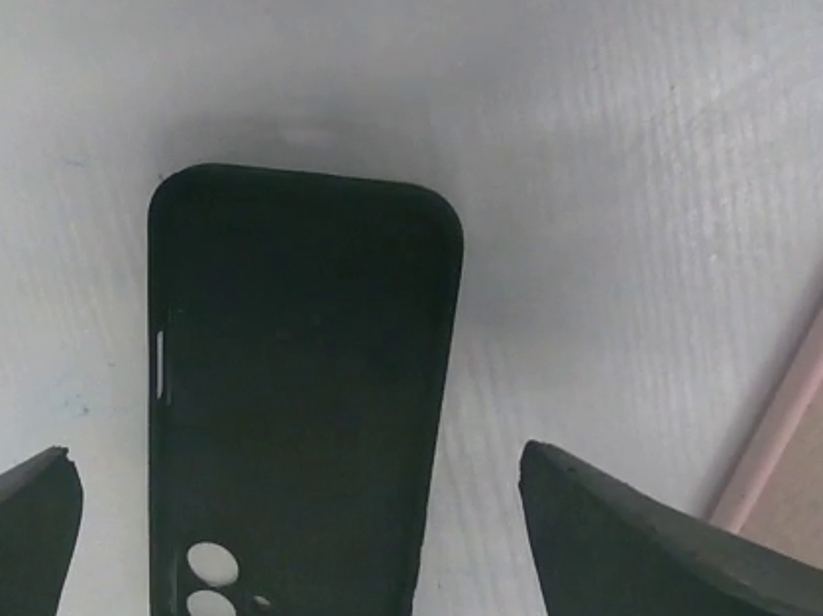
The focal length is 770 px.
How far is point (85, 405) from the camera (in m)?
0.219
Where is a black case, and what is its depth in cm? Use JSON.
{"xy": [301, 297], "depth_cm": 19.1}
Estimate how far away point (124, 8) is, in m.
0.179
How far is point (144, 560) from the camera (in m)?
0.234
